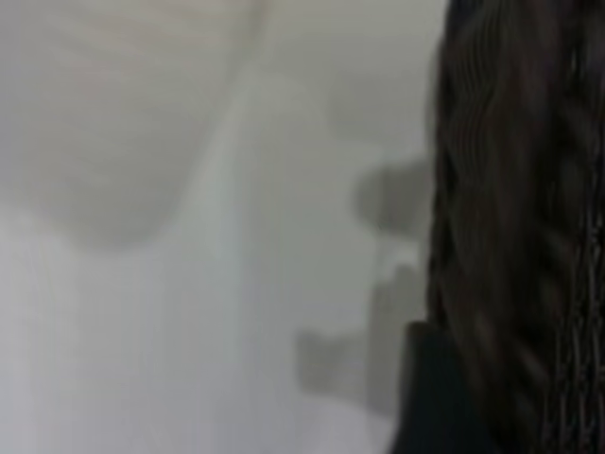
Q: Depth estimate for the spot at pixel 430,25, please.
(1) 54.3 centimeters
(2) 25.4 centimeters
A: 2
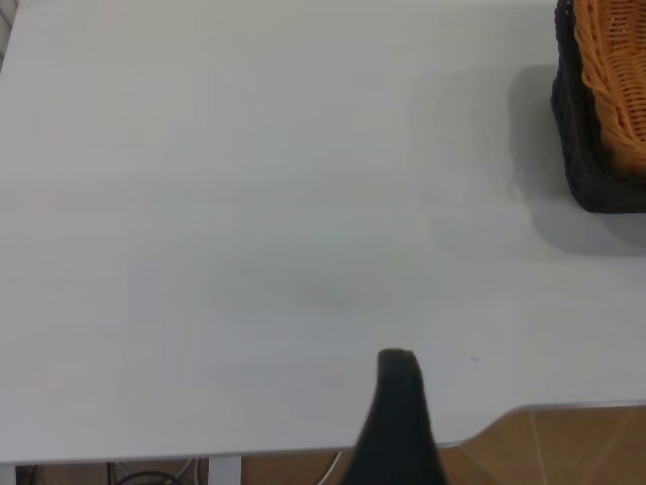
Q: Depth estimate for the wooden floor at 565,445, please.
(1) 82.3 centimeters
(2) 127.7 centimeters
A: 2
